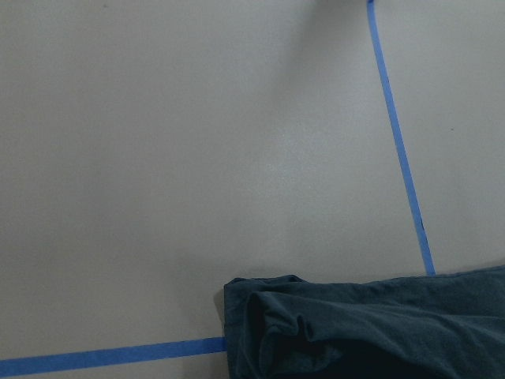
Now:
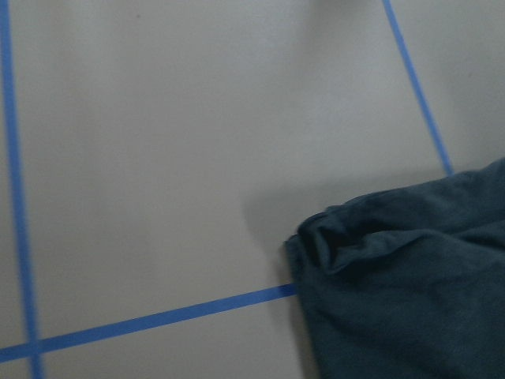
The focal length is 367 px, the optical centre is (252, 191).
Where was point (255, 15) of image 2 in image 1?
[233, 25]
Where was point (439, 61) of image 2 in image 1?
[423, 110]
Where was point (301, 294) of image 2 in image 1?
[231, 352]
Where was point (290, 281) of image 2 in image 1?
[220, 334]
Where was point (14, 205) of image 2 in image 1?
out of view
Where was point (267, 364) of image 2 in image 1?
out of view
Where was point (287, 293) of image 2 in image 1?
[212, 349]
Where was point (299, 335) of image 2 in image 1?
out of view
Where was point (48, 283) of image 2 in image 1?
out of view
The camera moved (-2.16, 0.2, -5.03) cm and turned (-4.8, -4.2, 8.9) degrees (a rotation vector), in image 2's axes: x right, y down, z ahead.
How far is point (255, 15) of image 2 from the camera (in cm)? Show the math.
Match in image 1: (233, 25)
Lens distortion: small
With the camera's turn undone = (233, 25) rotated by (4.8, 4.2, -8.9) degrees = (231, -10)
Shift in y = -10 − 15 = -25 px
Pixels from centre = -10 − 191 = -201 px
Depth = (focal length × move down − pixels from centre × move ahead) ÷ shift = (367 × 0.2 − (-201) × (-5.03)) ÷ (-25) = (73.4 − 1011.03) ÷ (-25) = -937.63 ÷ (-25) = 37.5 cm
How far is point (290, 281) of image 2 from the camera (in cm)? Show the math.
Match in image 1: (220, 334)
Lens distortion: small
With the camera's turn undone = (220, 334) rotated by (4.8, 4.2, -8.9) degrees = (267, 301)
Shift in x = 267 − 290 = -23 px
Pixels from centre = 267 − 252 = 15 px
Depth = (focal length × move right − pixels from centre × move ahead) ÷ shift = (367 × (-2.16) − 15 × (-5.03)) ÷ (-23) = (-792.72 − (-75.45)) ÷ (-23) = -717.27 ÷ (-23) = 31.2 cm
